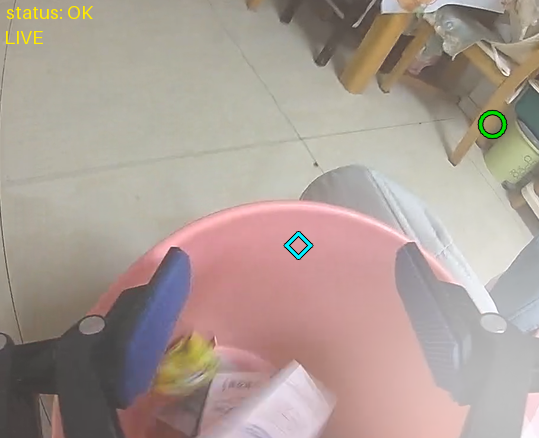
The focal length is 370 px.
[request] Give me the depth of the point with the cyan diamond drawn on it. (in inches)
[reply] I'd estimate 8.2in.
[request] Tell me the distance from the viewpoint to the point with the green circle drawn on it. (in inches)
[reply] Maybe 54.1in.
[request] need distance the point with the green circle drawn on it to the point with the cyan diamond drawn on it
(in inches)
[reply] 62.4in or so.
